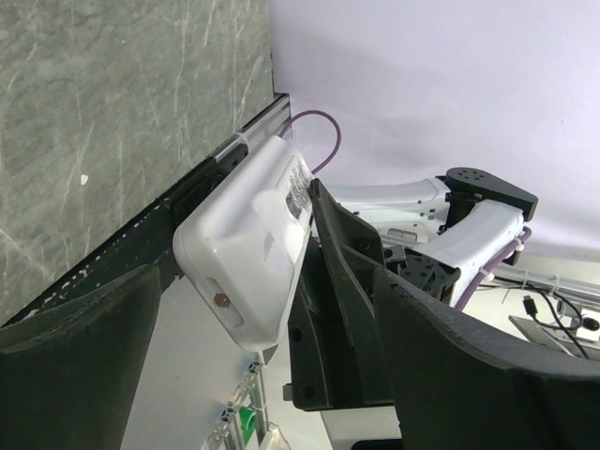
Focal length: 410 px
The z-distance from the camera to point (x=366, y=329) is 21.1 cm.
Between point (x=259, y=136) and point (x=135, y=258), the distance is 32.7 cm.
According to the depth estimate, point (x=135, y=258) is 46.4 cm from the camera.
